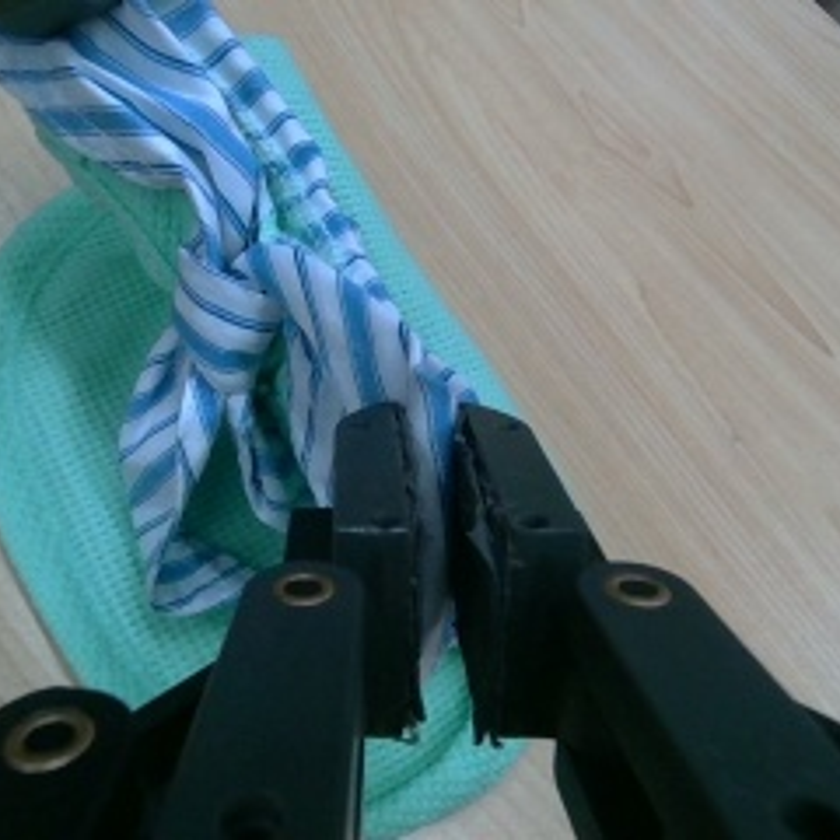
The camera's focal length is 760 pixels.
- So how far away from us is the blue-and-white striped cloth at pixel (x=145, y=85) in this picture?
- 10.5 cm.
- the knot at pixel (x=225, y=313) how wide
- 1.4 cm.
- Say how far the knot at pixel (x=225, y=313) is from the blue-and-white striped cloth at pixel (x=145, y=85).
- 3.3 cm.
